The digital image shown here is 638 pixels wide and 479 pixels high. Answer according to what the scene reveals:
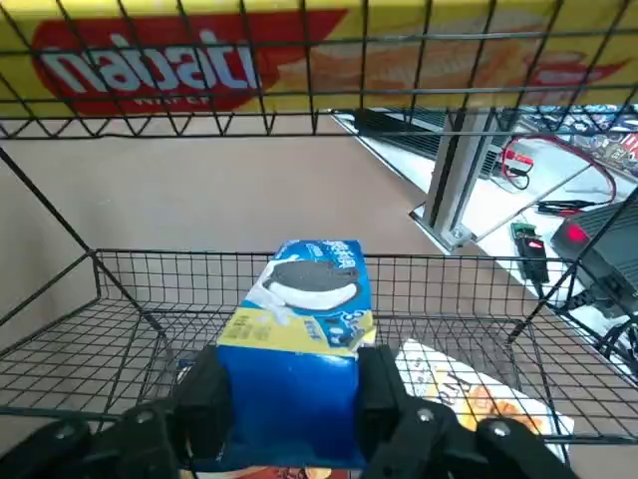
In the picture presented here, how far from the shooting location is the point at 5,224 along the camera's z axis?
57.3 centimetres

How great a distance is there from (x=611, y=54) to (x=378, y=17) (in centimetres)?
5.5

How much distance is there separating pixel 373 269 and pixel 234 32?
1.392 ft

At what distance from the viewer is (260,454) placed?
0.426 feet

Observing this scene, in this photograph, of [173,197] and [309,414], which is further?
[173,197]

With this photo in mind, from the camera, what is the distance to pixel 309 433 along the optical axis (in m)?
0.13

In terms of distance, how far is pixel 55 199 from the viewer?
60.0 centimetres

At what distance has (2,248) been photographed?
54.3cm

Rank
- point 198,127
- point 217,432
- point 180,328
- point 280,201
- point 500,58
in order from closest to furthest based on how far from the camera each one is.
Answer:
1. point 500,58
2. point 217,432
3. point 180,328
4. point 280,201
5. point 198,127

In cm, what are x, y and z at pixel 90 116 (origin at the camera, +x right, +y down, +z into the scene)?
(-7.0, -3.9, 11.6)

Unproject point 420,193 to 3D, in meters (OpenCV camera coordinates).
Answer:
(0.145, -0.075, 0.571)

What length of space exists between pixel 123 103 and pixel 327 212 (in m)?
0.45

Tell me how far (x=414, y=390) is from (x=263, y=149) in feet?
1.50

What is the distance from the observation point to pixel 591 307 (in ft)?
1.47

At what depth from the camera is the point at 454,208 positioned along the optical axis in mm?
473

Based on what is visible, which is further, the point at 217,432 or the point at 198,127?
the point at 198,127

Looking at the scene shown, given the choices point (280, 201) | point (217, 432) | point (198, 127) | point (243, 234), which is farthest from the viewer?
point (198, 127)

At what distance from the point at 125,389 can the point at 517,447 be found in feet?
1.35

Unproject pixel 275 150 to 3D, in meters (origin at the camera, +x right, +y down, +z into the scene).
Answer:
(-0.078, -0.157, 0.647)

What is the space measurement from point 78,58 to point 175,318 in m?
0.41

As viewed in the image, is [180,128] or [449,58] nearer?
[449,58]

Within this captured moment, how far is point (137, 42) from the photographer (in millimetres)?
87

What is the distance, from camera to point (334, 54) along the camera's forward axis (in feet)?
0.29
